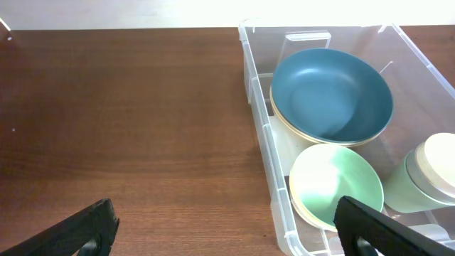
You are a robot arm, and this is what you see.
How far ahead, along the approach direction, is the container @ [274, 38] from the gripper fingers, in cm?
About 40.3 centimetres, forward only.
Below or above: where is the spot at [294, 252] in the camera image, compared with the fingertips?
In the camera image, the spot at [294, 252] is below the fingertips.
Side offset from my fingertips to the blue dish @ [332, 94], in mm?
About 203 millimetres right.
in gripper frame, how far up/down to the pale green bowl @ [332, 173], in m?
The TCP, moving up or down in the gripper's own frame to center on the pale green bowl @ [332, 173], needs to go 0.160 metres down.
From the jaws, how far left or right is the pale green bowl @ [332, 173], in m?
For the pale green bowl @ [332, 173]: 0.171 metres right.
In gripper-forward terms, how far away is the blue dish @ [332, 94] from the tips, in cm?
About 36.2 centimetres.
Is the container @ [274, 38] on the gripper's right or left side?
Right, I think.
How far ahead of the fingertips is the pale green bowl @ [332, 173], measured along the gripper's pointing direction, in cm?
Estimated 23.6 centimetres.
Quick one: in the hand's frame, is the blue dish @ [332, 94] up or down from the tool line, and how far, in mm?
The TCP, moving up or down in gripper coordinates to center on the blue dish @ [332, 94], needs to go 66 millimetres down.
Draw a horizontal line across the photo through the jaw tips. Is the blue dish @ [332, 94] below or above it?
The blue dish @ [332, 94] appears above the jaw tips in the photo.
